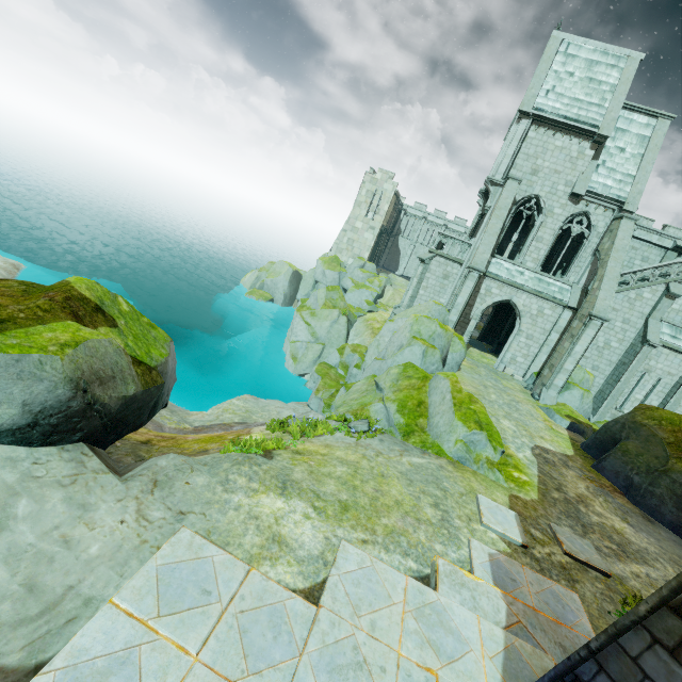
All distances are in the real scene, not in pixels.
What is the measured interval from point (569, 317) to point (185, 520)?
978 inches

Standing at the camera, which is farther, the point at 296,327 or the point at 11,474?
the point at 296,327

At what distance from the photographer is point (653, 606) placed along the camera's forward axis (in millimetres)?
3410

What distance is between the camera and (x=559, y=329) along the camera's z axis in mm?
22688

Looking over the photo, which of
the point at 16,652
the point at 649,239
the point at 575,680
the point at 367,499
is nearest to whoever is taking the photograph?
the point at 16,652

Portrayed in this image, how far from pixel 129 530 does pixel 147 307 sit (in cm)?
4351

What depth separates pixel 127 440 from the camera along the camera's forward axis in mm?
9812

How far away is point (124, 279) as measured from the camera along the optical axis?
203ft

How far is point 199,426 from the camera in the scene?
56.6ft

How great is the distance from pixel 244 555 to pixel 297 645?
53.9 inches

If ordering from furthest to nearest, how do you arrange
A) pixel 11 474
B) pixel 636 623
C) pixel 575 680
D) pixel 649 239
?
1. pixel 649 239
2. pixel 11 474
3. pixel 575 680
4. pixel 636 623

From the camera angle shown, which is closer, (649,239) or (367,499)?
(367,499)

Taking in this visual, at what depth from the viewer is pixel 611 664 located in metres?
3.64

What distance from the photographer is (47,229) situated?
237ft

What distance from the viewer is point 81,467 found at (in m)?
4.94

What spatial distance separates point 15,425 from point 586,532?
12564mm

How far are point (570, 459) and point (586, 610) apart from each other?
338 inches

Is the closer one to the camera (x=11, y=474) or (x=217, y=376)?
(x=11, y=474)

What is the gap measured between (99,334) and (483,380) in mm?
19143

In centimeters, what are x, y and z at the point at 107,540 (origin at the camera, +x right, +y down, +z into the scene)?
(-304, 259, 443)

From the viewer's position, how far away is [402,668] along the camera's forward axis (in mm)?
4195

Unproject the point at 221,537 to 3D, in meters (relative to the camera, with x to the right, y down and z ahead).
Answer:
(-1.79, 2.94, 5.10)

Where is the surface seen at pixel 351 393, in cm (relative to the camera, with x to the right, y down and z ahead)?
(47, 246, 1590)
